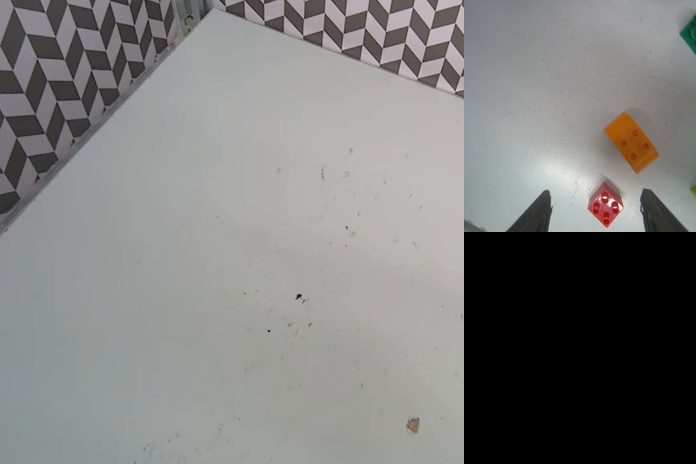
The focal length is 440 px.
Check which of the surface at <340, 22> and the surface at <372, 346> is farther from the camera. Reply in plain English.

The surface at <340, 22>.

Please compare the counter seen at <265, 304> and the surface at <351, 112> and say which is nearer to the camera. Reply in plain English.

Going with the counter seen at <265, 304>.

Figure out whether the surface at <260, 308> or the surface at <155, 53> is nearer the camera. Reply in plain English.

It's the surface at <260, 308>.

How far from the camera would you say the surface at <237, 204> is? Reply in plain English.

41.7 centimetres from the camera.

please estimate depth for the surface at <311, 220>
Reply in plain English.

Depth: 40.2 centimetres.

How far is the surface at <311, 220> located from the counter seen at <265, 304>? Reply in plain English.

8.9 centimetres

